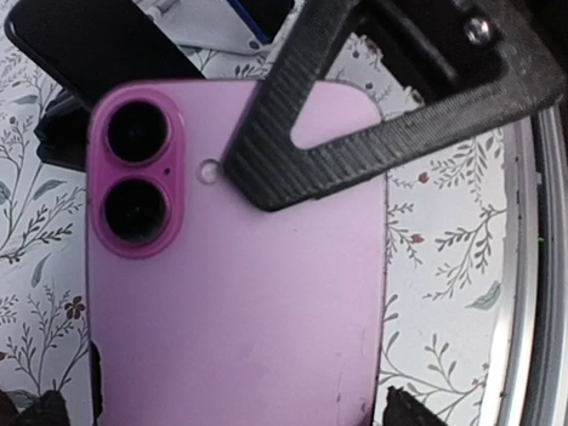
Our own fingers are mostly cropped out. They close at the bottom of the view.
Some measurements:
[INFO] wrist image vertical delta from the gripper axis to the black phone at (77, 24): Up 9 cm
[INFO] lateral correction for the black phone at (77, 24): Left
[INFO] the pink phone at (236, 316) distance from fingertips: 3 cm
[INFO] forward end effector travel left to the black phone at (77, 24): 15 cm
